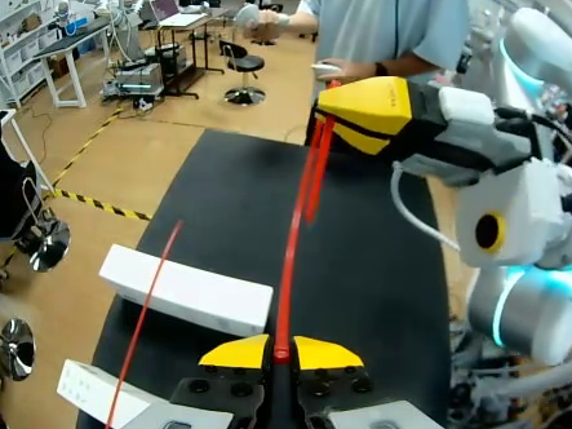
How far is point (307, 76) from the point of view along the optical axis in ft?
9.183

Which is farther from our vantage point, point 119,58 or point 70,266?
point 119,58

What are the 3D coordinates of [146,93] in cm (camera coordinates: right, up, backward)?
(-129.2, 113.0, -213.0)

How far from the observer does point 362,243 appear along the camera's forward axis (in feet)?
1.927

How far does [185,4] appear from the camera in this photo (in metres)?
3.234

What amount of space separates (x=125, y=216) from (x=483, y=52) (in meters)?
2.995

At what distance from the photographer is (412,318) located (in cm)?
49.0

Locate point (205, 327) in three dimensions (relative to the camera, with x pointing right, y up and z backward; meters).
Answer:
(-0.142, -0.200, -0.441)

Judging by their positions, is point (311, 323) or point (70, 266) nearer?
point (311, 323)

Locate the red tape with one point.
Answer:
[288,251]

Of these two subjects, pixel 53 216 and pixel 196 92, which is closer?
pixel 53 216

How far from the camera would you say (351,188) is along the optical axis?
2.251 ft

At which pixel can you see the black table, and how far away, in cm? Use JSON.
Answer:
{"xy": [239, 197], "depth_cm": 62.5}

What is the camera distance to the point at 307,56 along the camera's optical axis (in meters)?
3.245

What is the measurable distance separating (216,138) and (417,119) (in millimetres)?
701

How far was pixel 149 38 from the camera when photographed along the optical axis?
3.365 metres

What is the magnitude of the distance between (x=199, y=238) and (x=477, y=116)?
52.8cm

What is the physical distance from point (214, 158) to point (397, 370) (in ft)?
2.136

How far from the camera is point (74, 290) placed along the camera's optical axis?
3.707 feet
